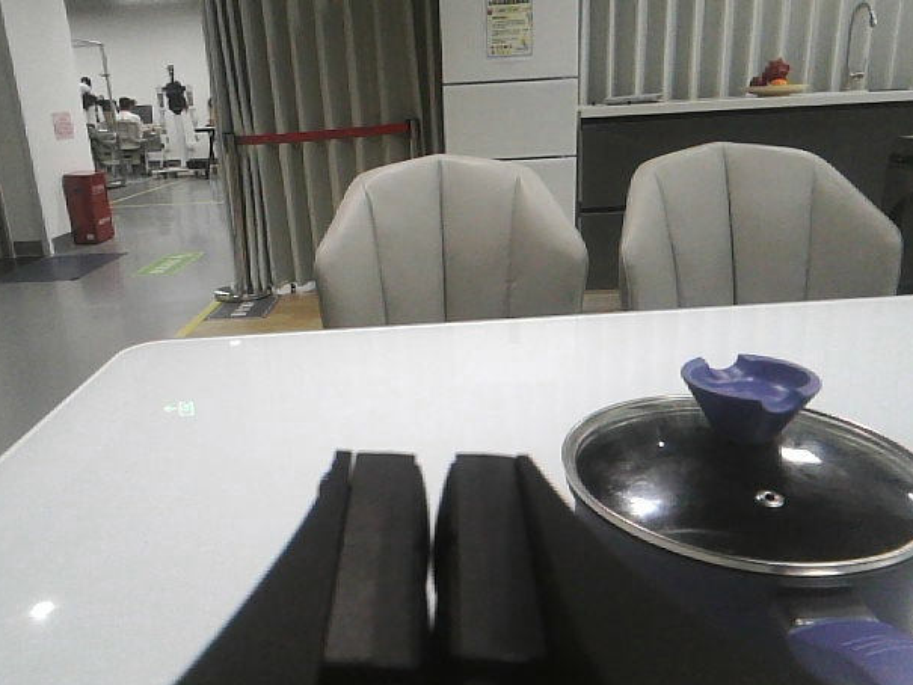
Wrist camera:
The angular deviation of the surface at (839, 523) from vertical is 81°.
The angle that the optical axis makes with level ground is 19°.
